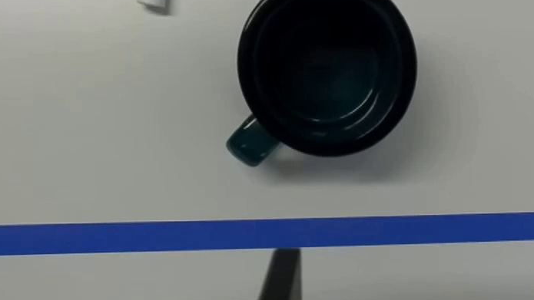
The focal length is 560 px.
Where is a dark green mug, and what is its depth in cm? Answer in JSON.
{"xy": [325, 45], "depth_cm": 39.5}
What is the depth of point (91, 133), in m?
0.406
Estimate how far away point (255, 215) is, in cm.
43.2
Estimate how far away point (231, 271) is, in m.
0.442
